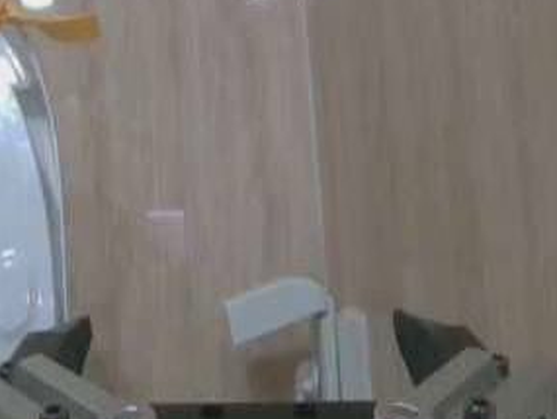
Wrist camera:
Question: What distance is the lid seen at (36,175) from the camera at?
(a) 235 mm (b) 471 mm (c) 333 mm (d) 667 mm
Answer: (b)

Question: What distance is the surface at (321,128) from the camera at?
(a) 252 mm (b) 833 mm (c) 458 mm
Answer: (b)

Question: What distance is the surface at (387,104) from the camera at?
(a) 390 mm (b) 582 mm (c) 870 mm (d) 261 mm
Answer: (b)

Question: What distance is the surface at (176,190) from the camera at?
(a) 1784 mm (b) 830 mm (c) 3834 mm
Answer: (b)

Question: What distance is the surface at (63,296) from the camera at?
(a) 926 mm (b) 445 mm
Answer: (b)

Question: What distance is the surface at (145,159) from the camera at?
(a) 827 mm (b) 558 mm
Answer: (a)

